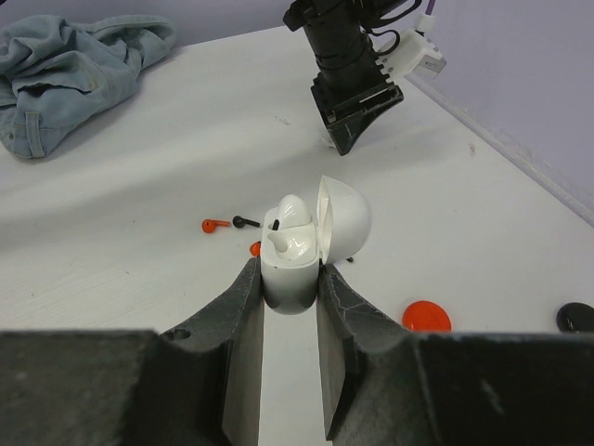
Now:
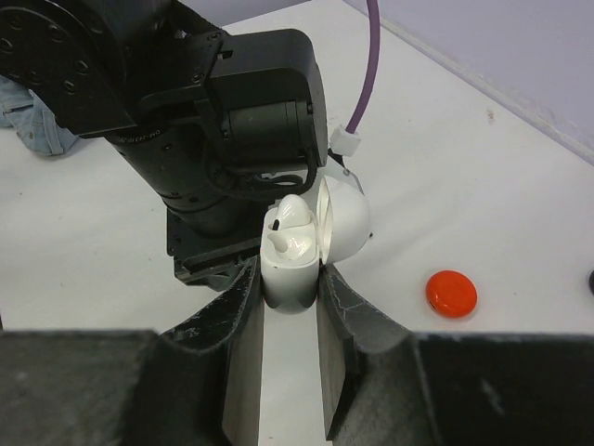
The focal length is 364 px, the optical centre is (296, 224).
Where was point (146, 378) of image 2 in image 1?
on the gripper
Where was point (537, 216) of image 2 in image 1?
[512, 250]
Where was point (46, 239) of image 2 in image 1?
[20, 245]
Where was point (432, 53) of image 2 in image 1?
[420, 83]
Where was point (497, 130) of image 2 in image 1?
[477, 163]
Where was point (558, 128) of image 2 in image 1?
[534, 166]
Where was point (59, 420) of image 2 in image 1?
on the gripper
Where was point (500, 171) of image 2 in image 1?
[479, 204]
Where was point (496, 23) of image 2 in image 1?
[481, 62]
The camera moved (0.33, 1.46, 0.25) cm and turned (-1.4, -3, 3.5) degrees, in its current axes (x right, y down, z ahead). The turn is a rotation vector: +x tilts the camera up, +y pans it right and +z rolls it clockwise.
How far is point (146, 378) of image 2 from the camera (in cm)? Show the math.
In image 1: it moves with the camera, so can't triangulate
Depth by eye ≈ 3.6 cm
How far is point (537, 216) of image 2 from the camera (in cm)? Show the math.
In image 1: (512, 250)
Lens distortion: small
Without the rotation = (512, 250) rotated by (1.4, 3, -3.5) degrees = (539, 228)
Disparity in y = 228 - 216 = 12 px
Pixels from centre = 228 - 224 = 4 px
Depth = (focal length · move down - pixels from centre · move ahead) / disparity = (364 · 1.46 - 4 · 0.25) / 12 = (531.44 - 1) / 12 = 530.44 / 12 = 44.2 cm
